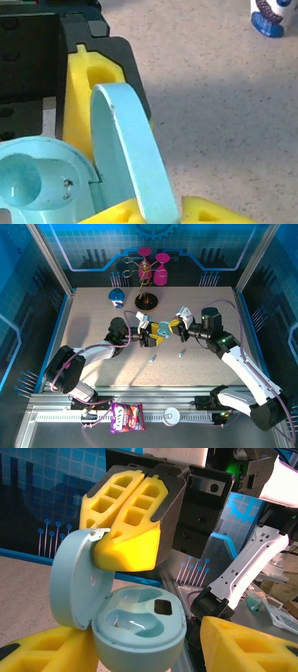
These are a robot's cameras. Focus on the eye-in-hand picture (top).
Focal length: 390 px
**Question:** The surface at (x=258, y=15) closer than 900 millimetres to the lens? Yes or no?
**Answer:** Yes.

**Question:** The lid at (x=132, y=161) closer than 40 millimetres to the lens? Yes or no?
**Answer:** No.

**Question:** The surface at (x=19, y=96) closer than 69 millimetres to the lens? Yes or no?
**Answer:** No.

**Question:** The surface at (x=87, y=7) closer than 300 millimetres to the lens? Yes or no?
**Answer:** Yes.

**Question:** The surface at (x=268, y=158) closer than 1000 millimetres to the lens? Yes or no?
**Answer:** Yes.

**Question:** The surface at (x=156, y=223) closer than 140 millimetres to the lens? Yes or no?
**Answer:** Yes.

